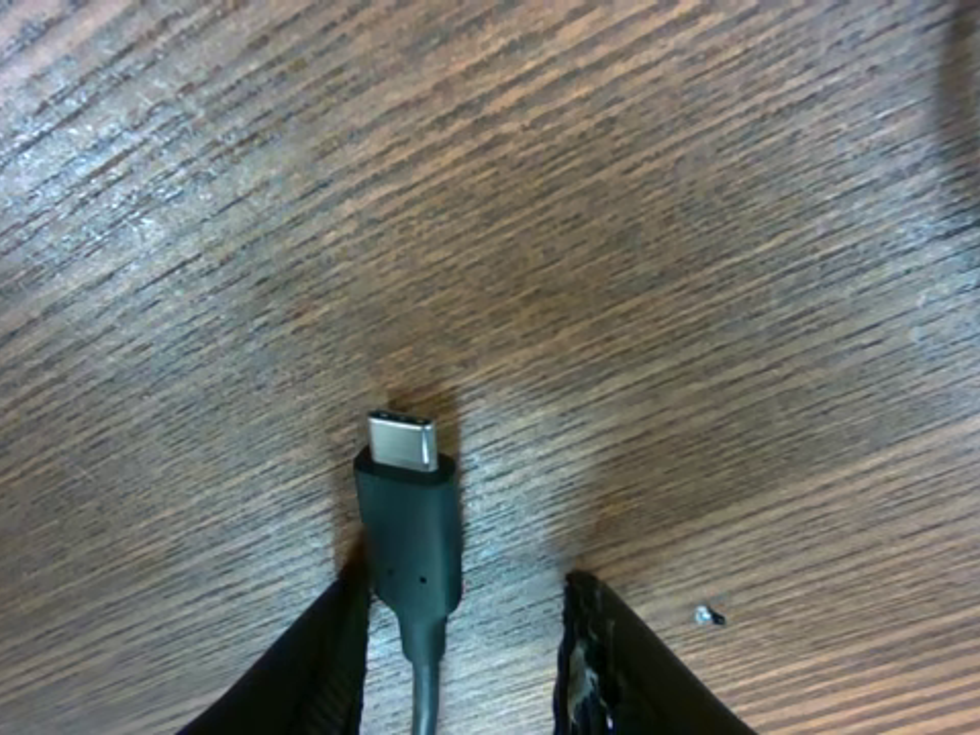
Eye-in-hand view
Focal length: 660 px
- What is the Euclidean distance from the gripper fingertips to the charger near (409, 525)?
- Looks like 0.8 in.
